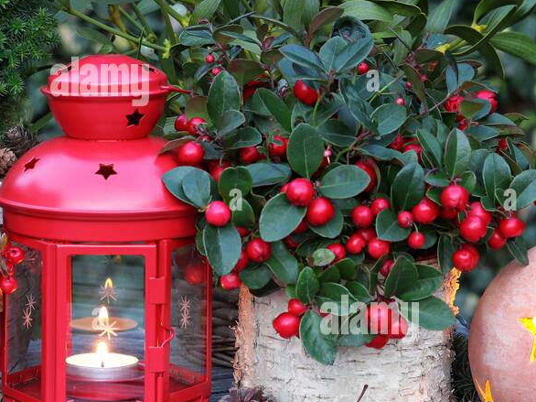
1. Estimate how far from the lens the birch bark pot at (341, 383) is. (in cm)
95.1
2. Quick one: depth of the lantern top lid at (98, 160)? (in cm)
95.4
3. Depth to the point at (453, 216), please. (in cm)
93.0
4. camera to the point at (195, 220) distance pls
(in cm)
94.9
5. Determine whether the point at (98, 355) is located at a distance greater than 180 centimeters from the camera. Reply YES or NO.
NO.
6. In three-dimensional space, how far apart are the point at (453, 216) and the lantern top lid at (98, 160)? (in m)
0.186
